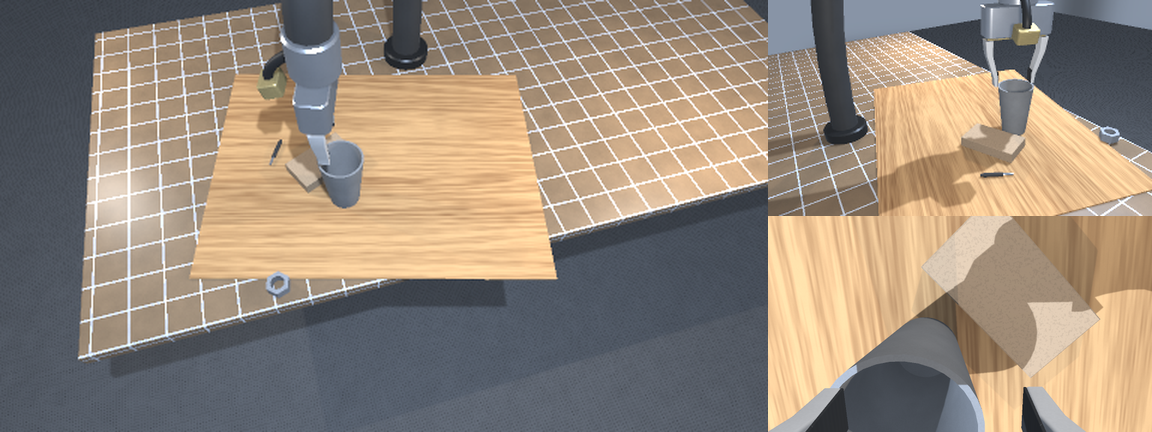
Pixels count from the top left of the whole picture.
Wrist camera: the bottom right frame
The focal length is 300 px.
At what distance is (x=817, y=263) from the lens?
0.683ft

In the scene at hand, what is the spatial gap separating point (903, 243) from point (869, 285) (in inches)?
1.53

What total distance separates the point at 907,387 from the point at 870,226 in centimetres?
11.4

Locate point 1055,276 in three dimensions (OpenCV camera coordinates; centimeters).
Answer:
(6.2, -3.1, 19.3)

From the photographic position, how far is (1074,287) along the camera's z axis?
21.5 cm

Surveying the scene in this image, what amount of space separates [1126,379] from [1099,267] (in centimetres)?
9.3

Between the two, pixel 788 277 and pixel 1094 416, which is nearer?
pixel 788 277

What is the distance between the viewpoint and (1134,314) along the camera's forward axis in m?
0.222

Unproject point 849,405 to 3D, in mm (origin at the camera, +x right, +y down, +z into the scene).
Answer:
(-55, 40, 147)

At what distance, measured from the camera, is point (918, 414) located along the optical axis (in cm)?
18.7

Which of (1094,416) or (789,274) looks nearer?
(789,274)

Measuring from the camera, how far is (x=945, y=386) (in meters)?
0.205

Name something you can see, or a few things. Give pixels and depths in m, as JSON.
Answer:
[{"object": "box", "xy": [1010, 290], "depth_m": 0.195}, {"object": "cup", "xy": [912, 384], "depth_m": 0.215}]

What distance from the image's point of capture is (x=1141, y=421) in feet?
0.807

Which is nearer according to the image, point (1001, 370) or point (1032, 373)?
point (1032, 373)

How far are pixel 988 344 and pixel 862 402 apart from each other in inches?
4.06

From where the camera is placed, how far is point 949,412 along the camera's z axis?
17.6cm

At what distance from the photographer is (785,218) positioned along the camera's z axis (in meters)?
0.200
